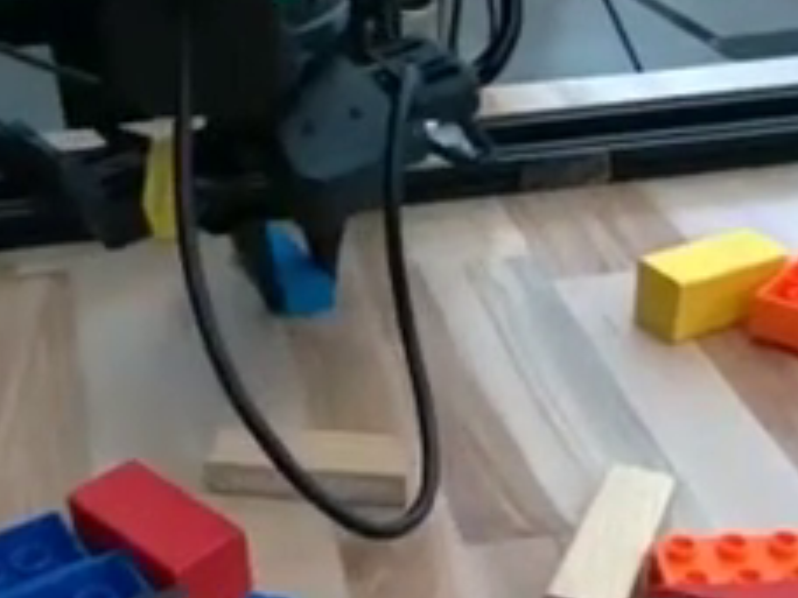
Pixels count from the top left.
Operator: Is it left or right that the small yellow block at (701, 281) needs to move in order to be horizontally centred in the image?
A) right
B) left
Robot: B
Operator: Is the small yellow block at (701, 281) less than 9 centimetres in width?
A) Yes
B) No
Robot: A
